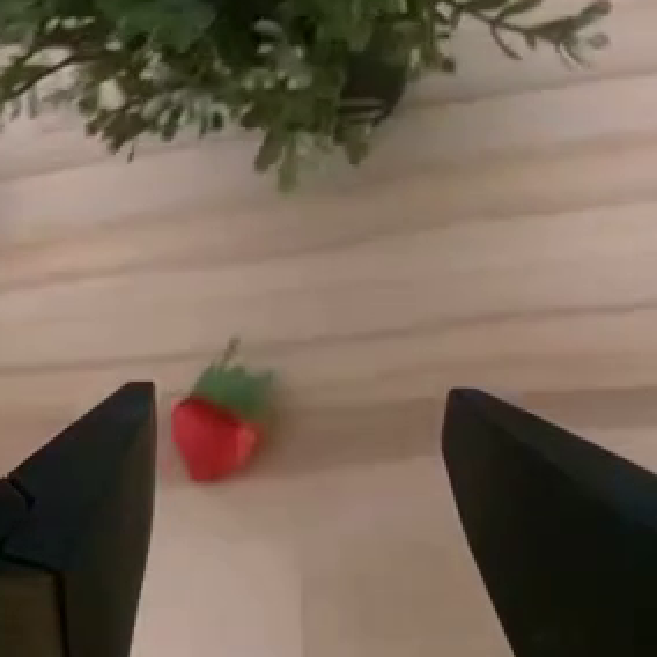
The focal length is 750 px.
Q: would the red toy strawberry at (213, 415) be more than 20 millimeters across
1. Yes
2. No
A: 1. Yes
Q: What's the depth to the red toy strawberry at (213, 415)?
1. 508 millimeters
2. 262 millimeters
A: 2. 262 millimeters
